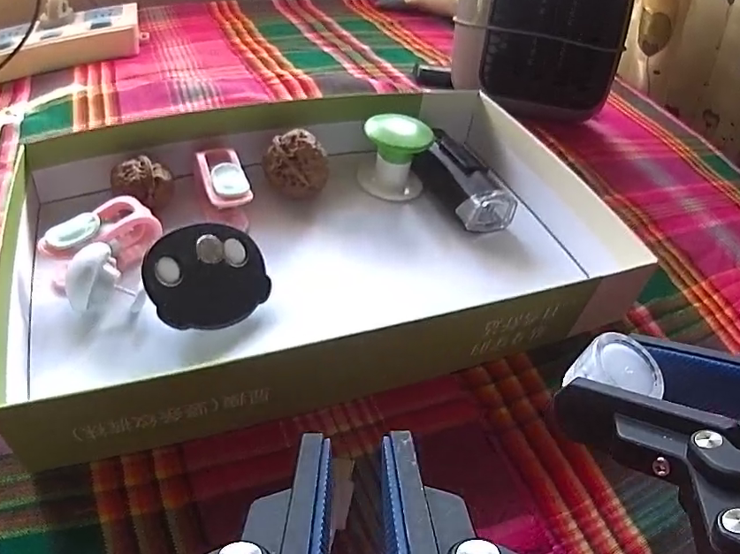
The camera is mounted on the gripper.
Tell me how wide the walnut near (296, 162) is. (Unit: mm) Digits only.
28
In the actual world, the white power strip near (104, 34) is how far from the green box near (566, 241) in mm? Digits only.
350
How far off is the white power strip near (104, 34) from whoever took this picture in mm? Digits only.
341
